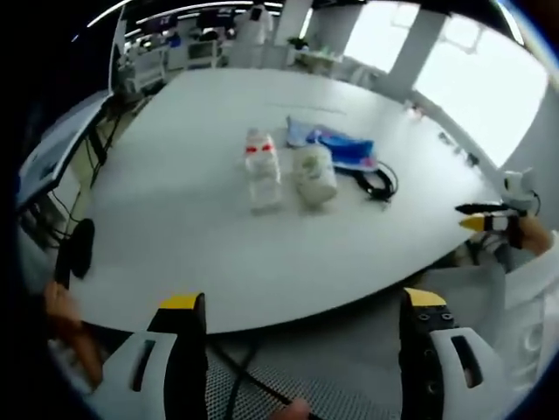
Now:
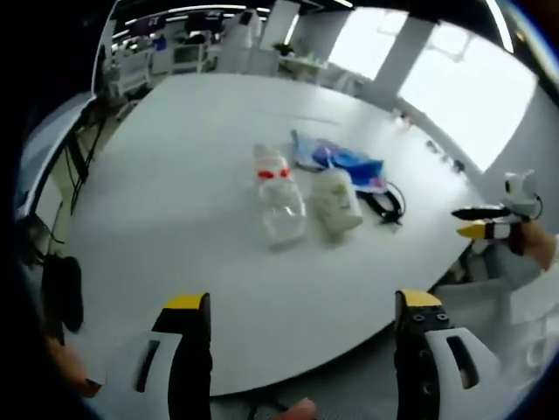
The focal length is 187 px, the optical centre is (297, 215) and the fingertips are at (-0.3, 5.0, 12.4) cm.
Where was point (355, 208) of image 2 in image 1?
[329, 179]
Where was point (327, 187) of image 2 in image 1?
[300, 159]
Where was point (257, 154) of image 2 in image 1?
[249, 135]
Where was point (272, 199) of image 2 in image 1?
[258, 171]
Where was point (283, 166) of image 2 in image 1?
[267, 143]
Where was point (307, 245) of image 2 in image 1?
[284, 211]
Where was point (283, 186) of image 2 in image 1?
[266, 160]
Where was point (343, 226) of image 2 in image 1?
[318, 196]
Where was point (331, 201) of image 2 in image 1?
[303, 172]
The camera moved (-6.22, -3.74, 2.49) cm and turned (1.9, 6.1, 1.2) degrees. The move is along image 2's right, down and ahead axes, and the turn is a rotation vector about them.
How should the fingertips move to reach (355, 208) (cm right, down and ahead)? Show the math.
In image 1: (329, 179)
Lens distortion: small
With the camera's turn undone = (329, 179) rotated by (-1.9, -6.1, -1.2) degrees = (308, 185)
Parallax in x = 308 - 355 = -47 px
Pixels from centre = 308 - 297 = 11 px
Depth = (focal length * move right - pixels from centre * move ahead) / parallax = (187 * (-6.22) - 11 * 2.49) / (-47) = (-1163.14 - 27.39) / (-47) = -1190.53 / (-47) = 25.3 cm
Right of the camera: about 8.2 cm
Down from the camera: about -1.0 cm
Offset = (right, down, depth) - fingertips = (8.2, -1.0, 25.3) - (-0.3, 5.0, 12.4) = (8.5, -6.0, 12.9) cm
If I closed now, would that point be between the fingertips? no
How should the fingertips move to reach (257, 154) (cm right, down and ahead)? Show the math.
In image 1: (249, 135)
Lens distortion: too large to triangulate
Estimated depth: about 28.7 cm
Right of the camera: about -6.6 cm
Down from the camera: about -9.9 cm
Offset = (right, down, depth) - fingertips = (-6.6, -9.9, 28.7) - (-0.3, 5.0, 12.4) = (-6.3, -14.9, 16.3) cm
If I closed now, would that point be between the fingertips? no
